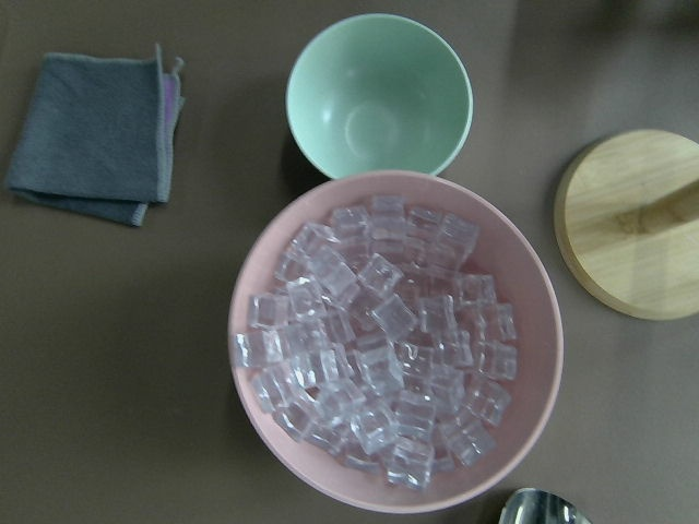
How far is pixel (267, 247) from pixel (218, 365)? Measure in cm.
13.1
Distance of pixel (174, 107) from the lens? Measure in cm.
42.1
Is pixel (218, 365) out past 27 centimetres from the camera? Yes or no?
yes
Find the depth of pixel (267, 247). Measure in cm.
31.7
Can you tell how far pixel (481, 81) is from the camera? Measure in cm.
42.7
